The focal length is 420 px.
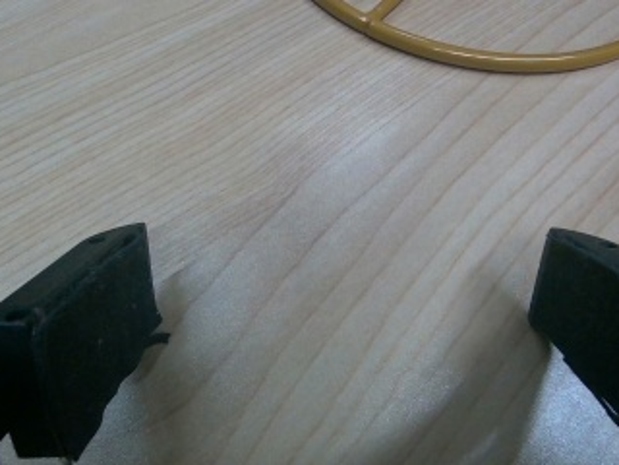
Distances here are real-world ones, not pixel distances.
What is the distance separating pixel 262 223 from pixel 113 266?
0.042 meters

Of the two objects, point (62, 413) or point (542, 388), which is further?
point (542, 388)

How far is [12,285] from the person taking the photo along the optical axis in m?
0.099

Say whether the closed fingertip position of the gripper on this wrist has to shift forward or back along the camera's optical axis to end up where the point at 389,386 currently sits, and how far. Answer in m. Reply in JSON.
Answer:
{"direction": "back", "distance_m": 0.023}

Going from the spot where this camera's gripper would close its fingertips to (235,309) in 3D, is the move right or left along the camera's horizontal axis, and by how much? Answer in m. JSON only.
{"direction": "left", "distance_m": 0.025}

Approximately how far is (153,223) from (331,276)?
4.7cm

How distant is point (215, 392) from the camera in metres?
0.089

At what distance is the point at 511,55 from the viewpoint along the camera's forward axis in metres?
0.129

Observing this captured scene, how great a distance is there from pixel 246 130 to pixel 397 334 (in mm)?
69

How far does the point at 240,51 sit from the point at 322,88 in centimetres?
3.0

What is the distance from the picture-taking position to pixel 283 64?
132mm

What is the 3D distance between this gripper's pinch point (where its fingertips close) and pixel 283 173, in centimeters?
2.8

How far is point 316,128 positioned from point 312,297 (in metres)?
0.050

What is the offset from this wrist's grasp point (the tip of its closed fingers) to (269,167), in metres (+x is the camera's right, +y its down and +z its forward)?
(-0.019, -0.025, 0.001)

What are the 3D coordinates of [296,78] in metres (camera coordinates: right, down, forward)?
(-0.004, -0.047, 0.129)

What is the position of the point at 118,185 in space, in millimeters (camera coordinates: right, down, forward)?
(-51, -13, 112)

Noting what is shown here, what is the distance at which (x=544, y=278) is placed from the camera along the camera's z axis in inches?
3.34

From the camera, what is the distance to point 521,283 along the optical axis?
0.332 ft

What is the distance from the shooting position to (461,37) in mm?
138

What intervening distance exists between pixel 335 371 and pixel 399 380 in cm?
1.4

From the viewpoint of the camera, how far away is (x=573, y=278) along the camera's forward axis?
7.7 cm

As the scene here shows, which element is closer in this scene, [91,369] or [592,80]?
[91,369]

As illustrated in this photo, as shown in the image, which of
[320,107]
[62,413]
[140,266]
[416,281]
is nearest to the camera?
[62,413]

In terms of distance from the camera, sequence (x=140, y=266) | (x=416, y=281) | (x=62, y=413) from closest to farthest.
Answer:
(x=62, y=413)
(x=140, y=266)
(x=416, y=281)

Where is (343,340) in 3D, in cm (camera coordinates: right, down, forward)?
(0.8, 2.4, 9.5)

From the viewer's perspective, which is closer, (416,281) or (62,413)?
(62,413)

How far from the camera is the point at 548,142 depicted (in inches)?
4.72
